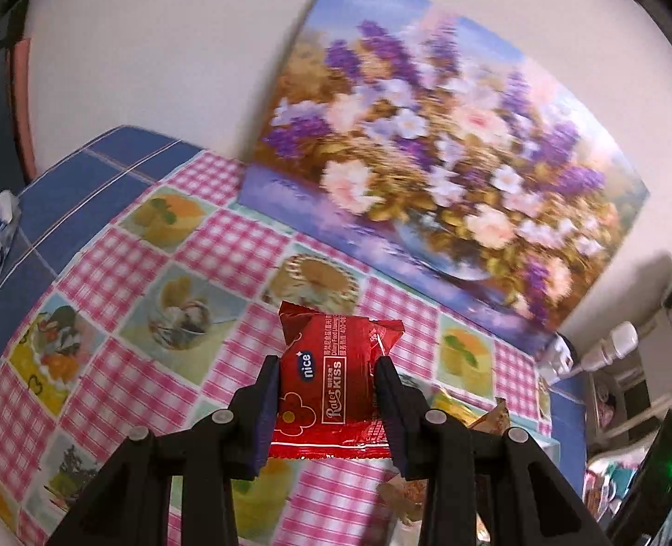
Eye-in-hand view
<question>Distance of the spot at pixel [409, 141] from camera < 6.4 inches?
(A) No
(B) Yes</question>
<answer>A</answer>
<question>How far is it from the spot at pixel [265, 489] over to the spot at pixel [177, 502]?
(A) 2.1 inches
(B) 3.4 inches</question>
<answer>B</answer>
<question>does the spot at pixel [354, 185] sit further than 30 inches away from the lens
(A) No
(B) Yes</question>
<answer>A</answer>
